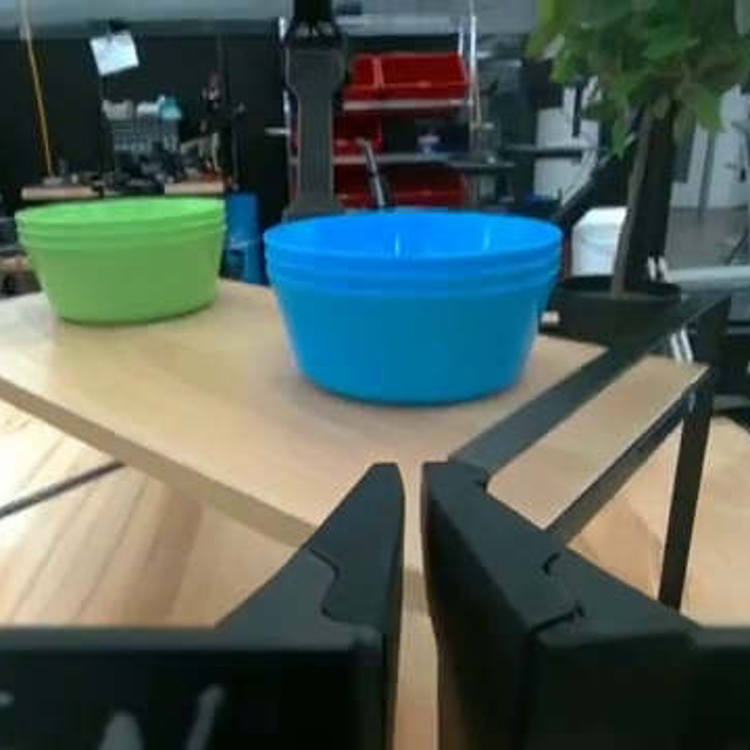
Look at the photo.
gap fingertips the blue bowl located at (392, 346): 0.130 m
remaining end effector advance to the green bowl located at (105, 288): 0.260 m
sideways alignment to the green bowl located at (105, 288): 0.145 m left
